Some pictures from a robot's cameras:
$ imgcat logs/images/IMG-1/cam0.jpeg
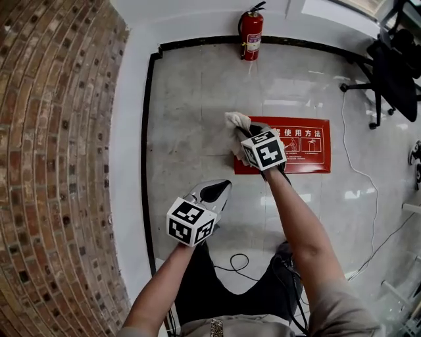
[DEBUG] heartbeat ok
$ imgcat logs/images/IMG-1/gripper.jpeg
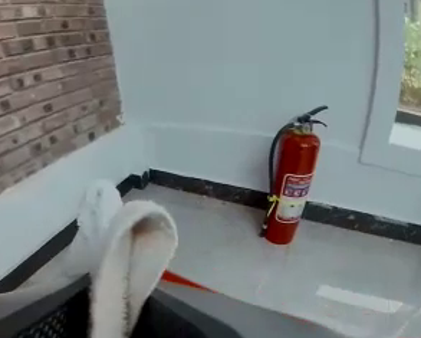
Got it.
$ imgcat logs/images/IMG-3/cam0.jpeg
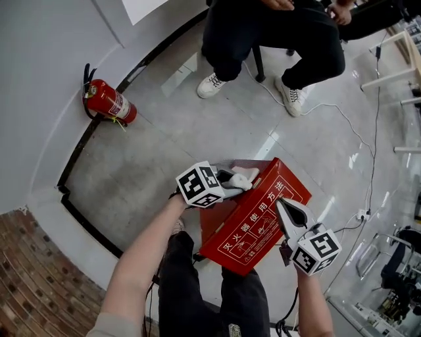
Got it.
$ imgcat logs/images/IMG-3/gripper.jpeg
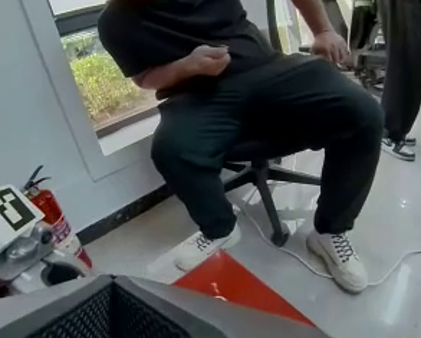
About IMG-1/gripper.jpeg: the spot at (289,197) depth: 0.76 m
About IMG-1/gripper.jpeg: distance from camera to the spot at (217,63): 0.82 m
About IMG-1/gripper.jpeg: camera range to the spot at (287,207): 0.78 m
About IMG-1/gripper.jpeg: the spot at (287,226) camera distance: 0.82 m
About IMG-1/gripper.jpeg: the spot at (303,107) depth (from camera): 0.81 m
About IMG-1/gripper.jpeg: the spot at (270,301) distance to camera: 0.66 m
